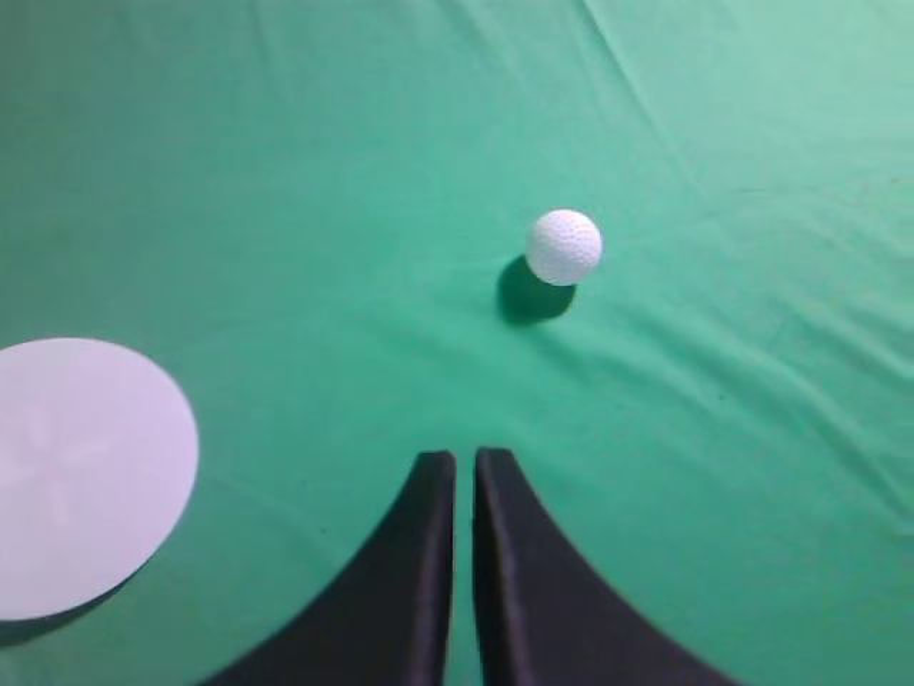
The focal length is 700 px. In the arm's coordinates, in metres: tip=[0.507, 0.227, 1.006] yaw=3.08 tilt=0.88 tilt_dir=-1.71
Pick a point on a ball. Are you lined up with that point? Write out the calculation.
Ball: pixel (564, 246)
Going straight down, the gripper lands at: (418, 630)
Offset right in the image ≈ 0.066 m
Offset up in the image ≈ 0.170 m
Image right, in the arm's axes = (cos(yaw), sin(yaw)) = (cos(3.08), sin(3.08)) = (-0.998, 0.062)
Image up, in the arm's axes = (-sin(yaw), cos(yaw)) = (-0.062, -0.998)
Move = offset right × image right + offset up × image up = 0.066 × (-0.998, 0.062) + 0.170 × (-0.062, -0.998) = (-0.076, -0.166) m
Goal = tip + move = (0.507, 0.227) + (-0.076, -0.166) = (0.431, 0.061) m
Distance to move = √((-0.076)² + (-0.166)²) = 0.183 m
Lined up (within 0.02 m)? 0.183 ≥ 0.02, so no
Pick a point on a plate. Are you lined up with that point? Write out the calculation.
Plate: pixel (79, 472)
Going straight down, the gripper lands at: (418, 630)
Offset right in the image ≈ -0.148 m
Offset up in the image ≈ 0.060 m
Image right, in the arm's axes = (cos(yaw), sin(yaw)) = (cos(3.08), sin(3.08)) = (-0.998, 0.062)
Image up, in the arm's axes = (-sin(yaw), cos(yaw)) = (-0.062, -0.998)
Move = offset right × image right + offset up × image up = -0.148 × (-0.998, 0.062) + 0.060 × (-0.062, -0.998) = (0.144, -0.069) m
Goal = tip + move = (0.507, 0.227) + (0.144, -0.069) = (0.651, 0.158) m
Distance to move = √(0.144² + (-0.069)²) = 0.160 m
Lined up (within 0.02 m)? 0.160 ≥ 0.02, so no
